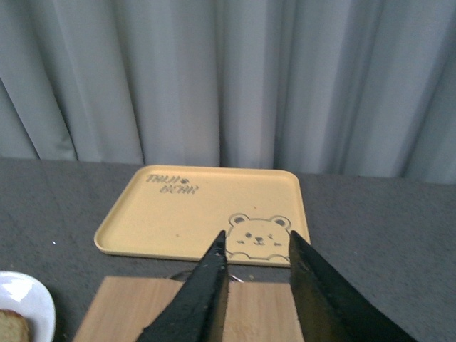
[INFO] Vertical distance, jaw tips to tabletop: 240 mm.
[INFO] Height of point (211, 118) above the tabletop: 112 mm.
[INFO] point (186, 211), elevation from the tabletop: 0 mm.
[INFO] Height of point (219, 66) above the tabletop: 205 mm.
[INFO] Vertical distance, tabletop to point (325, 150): 50 mm.
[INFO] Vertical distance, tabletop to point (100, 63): 219 mm.
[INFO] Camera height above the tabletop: 313 mm.
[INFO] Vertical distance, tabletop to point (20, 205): 0 mm.
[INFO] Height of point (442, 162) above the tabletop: 33 mm.
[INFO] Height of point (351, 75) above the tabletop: 191 mm.
